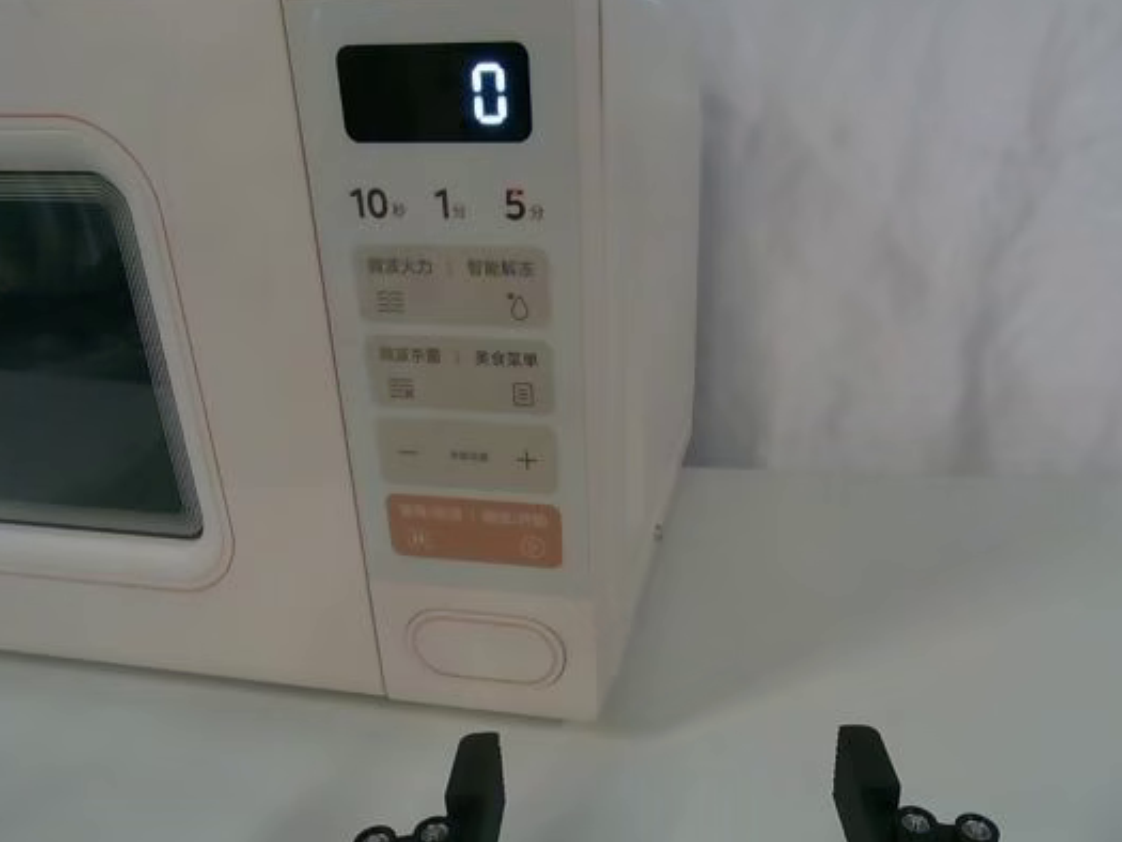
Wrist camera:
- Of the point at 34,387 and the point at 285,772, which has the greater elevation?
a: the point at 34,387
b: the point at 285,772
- a
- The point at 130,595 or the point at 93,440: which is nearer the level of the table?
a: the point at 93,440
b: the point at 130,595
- b
